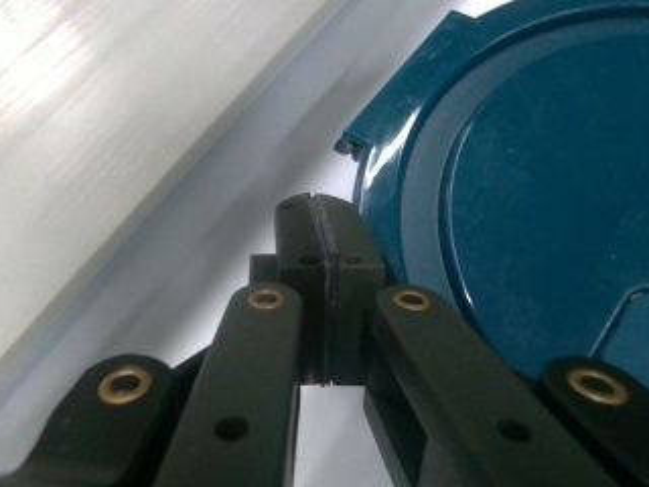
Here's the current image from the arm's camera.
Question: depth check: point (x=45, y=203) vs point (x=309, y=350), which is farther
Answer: point (x=45, y=203)

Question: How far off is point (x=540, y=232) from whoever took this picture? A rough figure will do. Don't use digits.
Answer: ten centimetres

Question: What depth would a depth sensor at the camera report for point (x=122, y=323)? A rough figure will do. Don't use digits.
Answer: sixteen centimetres

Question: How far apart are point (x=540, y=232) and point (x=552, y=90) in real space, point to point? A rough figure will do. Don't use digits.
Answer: three centimetres

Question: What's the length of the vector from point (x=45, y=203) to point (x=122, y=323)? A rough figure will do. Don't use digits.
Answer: six centimetres

